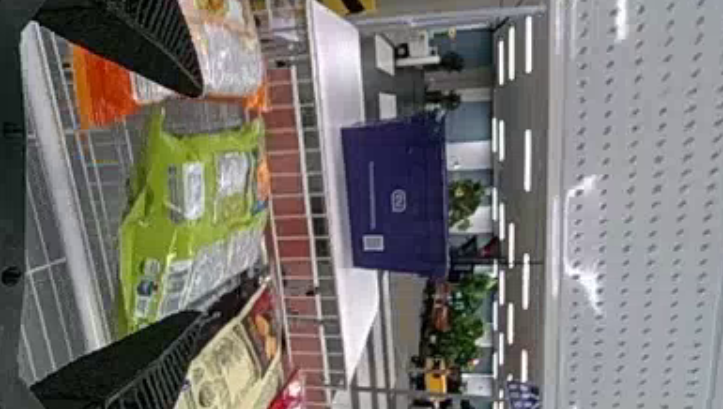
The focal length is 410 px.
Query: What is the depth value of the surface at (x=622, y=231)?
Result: 44.2 centimetres.
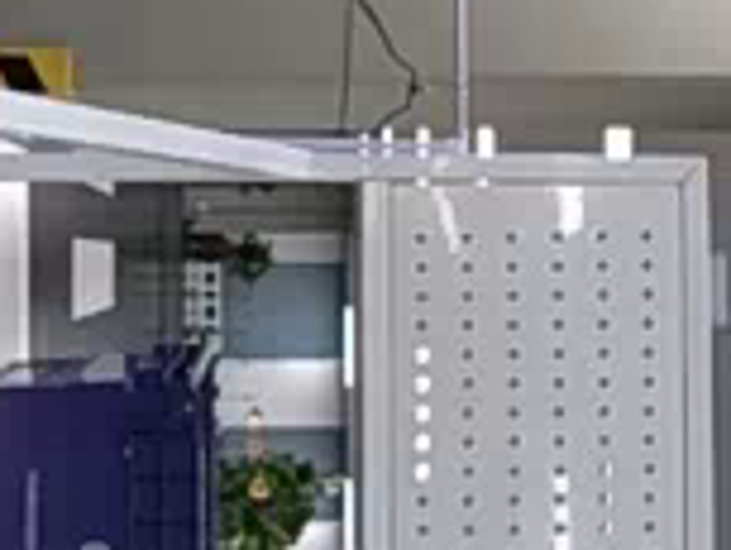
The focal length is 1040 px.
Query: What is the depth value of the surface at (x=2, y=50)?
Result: 219.6 centimetres.
